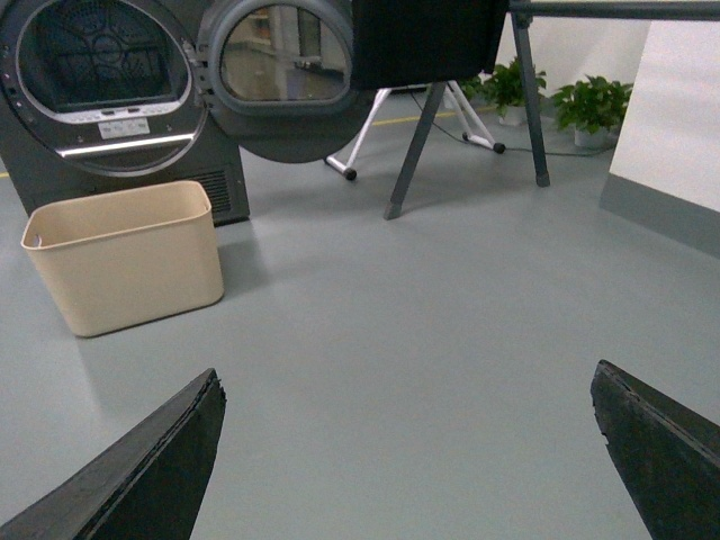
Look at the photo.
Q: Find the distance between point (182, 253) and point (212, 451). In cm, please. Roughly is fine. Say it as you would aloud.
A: Ninety-six centimetres
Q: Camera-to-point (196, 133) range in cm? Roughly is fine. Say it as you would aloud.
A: One hundred eighteen centimetres
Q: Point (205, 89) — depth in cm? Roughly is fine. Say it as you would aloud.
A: One hundred eleven centimetres
